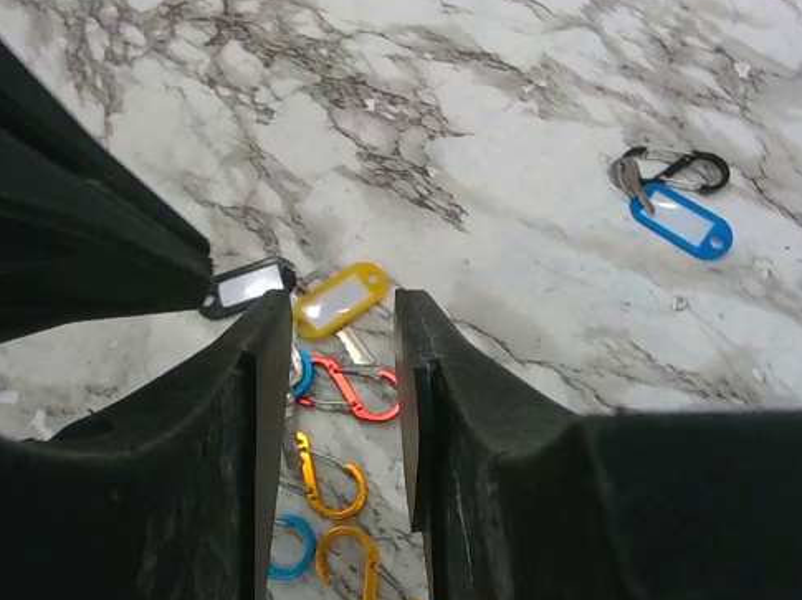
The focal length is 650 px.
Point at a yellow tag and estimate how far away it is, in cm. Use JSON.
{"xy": [356, 288], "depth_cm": 30.3}
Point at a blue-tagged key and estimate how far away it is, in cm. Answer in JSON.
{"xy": [701, 233], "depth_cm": 30.3}
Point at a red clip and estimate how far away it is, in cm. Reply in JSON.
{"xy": [338, 374], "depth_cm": 28.1}
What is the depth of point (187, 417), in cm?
7.6
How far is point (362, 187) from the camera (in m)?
0.331
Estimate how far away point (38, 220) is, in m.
0.105
